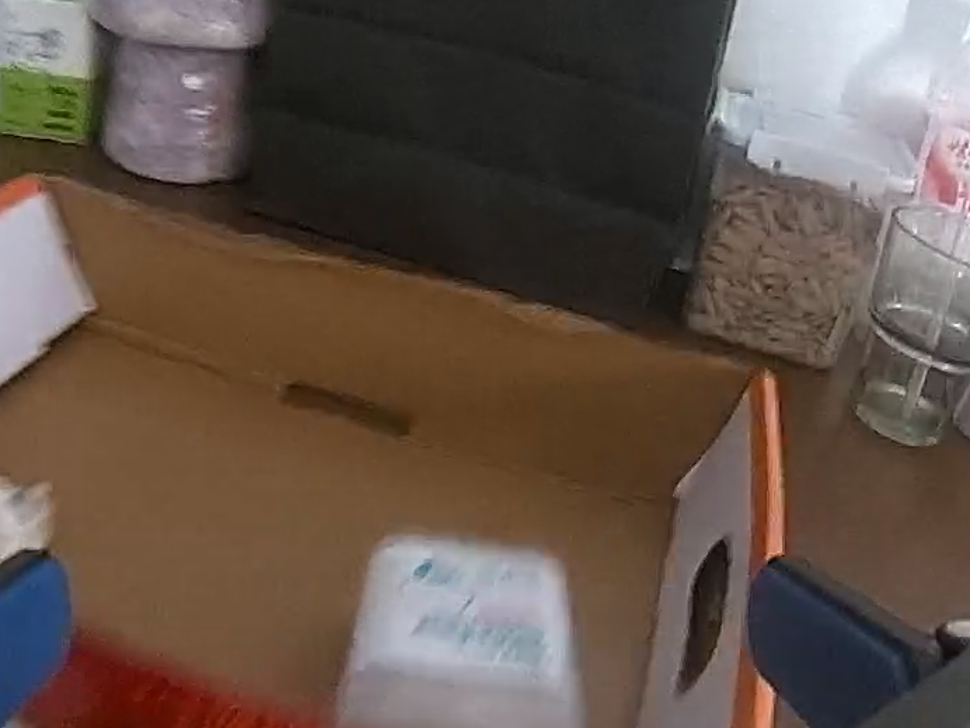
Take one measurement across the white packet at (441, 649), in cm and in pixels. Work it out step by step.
True span ≈ 6.5 cm
Endpoints: (353, 631), (579, 679)
Span in the image = √((579 - 353)² + (679 - 631)²) = 231 px
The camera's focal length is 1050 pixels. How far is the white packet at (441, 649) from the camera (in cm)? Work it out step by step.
Distance = focal length · true span / span in the image = 1050 · 6.5 / 231 = 29.5 cm
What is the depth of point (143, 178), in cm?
67.4
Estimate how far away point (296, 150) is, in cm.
62.6
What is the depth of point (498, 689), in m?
0.266
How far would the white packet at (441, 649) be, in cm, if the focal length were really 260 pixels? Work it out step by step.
Distance = focal length · true span / span in the image = 260 · 6.5 / 231 = 7.3 cm
